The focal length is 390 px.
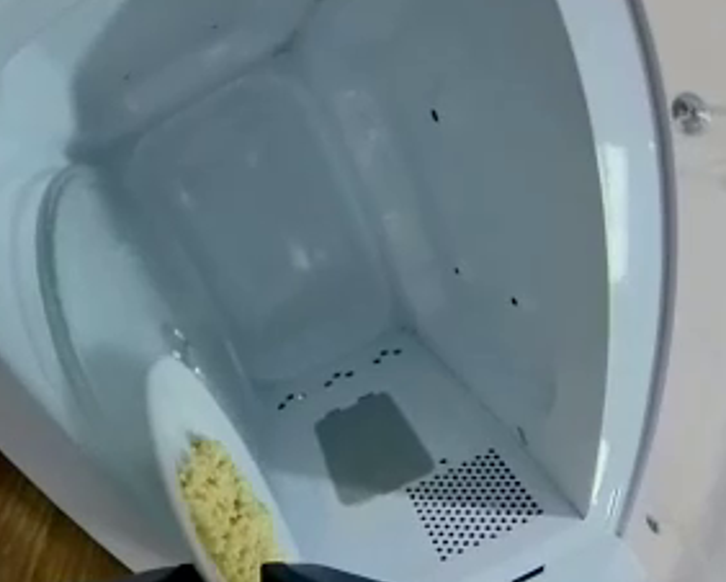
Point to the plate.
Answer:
(173, 444)

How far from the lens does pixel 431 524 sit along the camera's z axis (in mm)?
213

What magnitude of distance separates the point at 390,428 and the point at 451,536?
106mm

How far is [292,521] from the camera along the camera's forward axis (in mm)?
234

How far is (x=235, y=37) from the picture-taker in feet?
0.796

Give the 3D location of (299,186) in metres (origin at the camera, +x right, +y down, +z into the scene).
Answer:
(-0.050, -0.089, 0.334)

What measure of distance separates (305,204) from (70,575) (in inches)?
12.35

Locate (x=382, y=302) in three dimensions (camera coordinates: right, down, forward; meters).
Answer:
(0.019, 0.011, 0.396)

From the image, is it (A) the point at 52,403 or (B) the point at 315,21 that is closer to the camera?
(A) the point at 52,403

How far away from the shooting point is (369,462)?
0.889 feet

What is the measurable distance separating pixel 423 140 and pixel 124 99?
0.647 ft

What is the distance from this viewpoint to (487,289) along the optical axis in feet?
0.867

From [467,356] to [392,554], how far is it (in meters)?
0.159

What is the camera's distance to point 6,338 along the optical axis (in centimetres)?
7.9

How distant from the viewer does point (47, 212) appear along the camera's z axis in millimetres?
119

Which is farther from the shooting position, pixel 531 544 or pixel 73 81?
pixel 531 544

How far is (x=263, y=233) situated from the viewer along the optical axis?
336 millimetres

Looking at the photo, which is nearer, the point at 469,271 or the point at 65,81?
the point at 65,81
